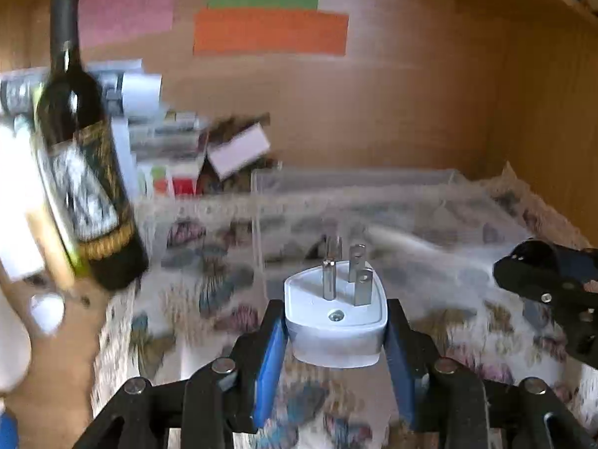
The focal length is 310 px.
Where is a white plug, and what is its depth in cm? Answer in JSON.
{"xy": [336, 328], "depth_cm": 10.4}
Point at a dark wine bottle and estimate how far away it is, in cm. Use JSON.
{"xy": [108, 214], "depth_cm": 20.9}
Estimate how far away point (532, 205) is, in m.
0.438
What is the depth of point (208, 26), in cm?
29.3
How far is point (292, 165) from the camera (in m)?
0.446
